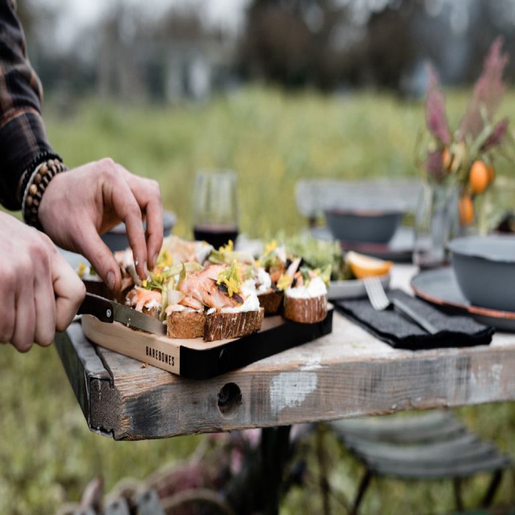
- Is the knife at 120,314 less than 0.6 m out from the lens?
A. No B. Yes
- A
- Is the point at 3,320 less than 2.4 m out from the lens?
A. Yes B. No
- A
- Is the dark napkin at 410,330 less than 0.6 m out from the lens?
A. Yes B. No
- B
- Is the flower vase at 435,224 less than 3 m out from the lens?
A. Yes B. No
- A
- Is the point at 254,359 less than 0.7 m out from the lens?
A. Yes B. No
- B
